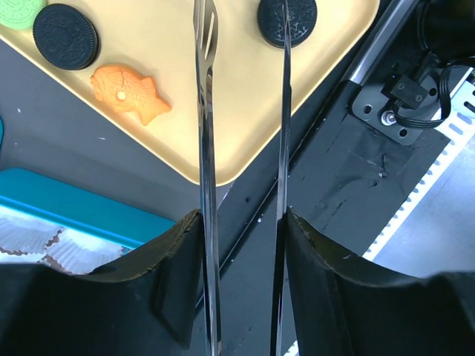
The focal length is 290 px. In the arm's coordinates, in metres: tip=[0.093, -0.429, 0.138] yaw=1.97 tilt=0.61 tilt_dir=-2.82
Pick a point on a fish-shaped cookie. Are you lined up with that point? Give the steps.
Fish-shaped cookie: at (121, 87)
Going straight down, the gripper lands at: (237, 166)
Error right in the image ≈ -0.090 m
Error up in the image ≈ 0.069 m
Image right, in the arm's axes = (cos(yaw), sin(yaw)) = (cos(1.97), sin(1.97)) = (-0.389, 0.921)
Image up, in the arm's axes = (-sin(yaw), cos(yaw)) = (-0.921, -0.389)
Move = error right · image right + error up · image up = -0.090 · (-0.389, 0.921) + 0.069 · (-0.921, -0.389) = (-0.029, -0.110) m
Goal = tip + move = (0.093, -0.429) + (-0.029, -0.110) = (0.064, -0.539) m
Length of the move = √((-0.029)² + (-0.110)²) = 0.114 m
Lined up (within 0.02 m)? 0.114 ≥ 0.02, so no
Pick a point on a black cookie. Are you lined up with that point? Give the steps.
Black cookie: at (67, 38)
Going straight down, the gripper lands at: (237, 166)
Error right in the image ≈ -0.130 m
Error up in the image ≈ 0.105 m
Image right, in the arm's axes = (cos(yaw), sin(yaw)) = (cos(1.97), sin(1.97)) = (-0.389, 0.921)
Image up, in the arm's axes = (-sin(yaw), cos(yaw)) = (-0.921, -0.389)
Move = error right · image right + error up · image up = -0.130 · (-0.389, 0.921) + 0.105 · (-0.921, -0.389) = (-0.046, -0.161) m
Goal = tip + move = (0.093, -0.429) + (-0.046, -0.161) = (0.047, -0.590) m
Length of the move = √((-0.046)² + (-0.161)²) = 0.167 m
Lined up (within 0.02 m)? 0.167 ≥ 0.02, so no
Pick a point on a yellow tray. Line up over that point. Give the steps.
Yellow tray: at (145, 35)
Going straight down, the gripper lands at: (237, 166)
Error right in the image ≈ -0.072 m
Error up in the image ≈ 0.109 m
Image right, in the arm's axes = (cos(yaw), sin(yaw)) = (cos(1.97), sin(1.97)) = (-0.389, 0.921)
Image up, in the arm's axes = (-sin(yaw), cos(yaw)) = (-0.921, -0.389)
Move = error right · image right + error up · image up = -0.072 · (-0.389, 0.921) + 0.109 · (-0.921, -0.389) = (-0.072, -0.109) m
Goal = tip + move = (0.093, -0.429) + (-0.072, -0.109) = (0.021, -0.538) m
Length of the move = √((-0.072)² + (-0.109)²) = 0.131 m
Lined up before the move (within 0.02 m)? 0.131 ≥ 0.02, so no
